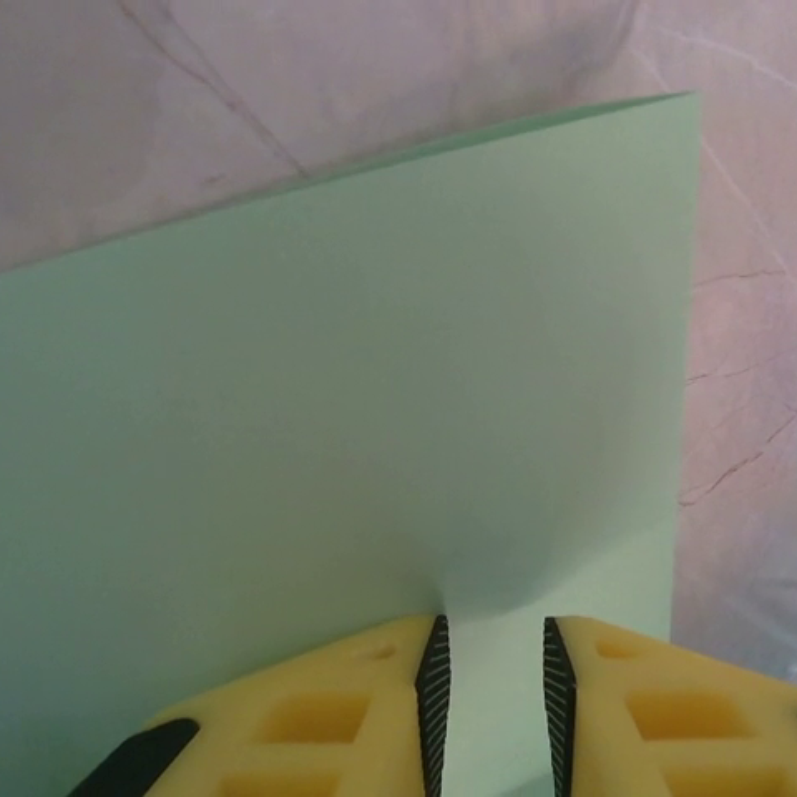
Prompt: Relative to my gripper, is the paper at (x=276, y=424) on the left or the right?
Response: Left, I think.

